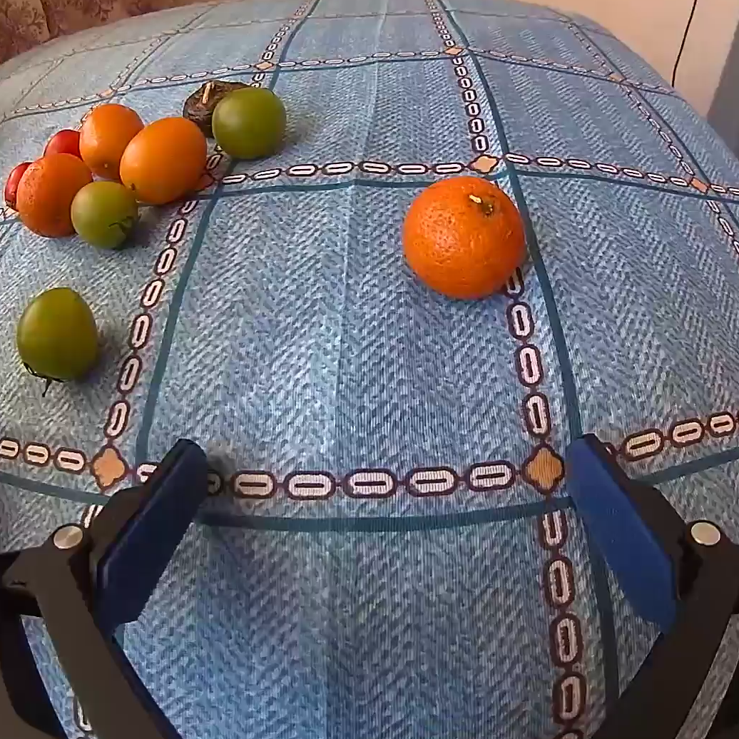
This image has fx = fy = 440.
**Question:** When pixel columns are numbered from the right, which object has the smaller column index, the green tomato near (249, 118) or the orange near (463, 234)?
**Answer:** the orange

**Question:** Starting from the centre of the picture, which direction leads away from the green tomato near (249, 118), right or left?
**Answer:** right

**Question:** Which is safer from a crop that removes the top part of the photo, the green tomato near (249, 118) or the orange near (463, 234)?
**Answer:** the orange

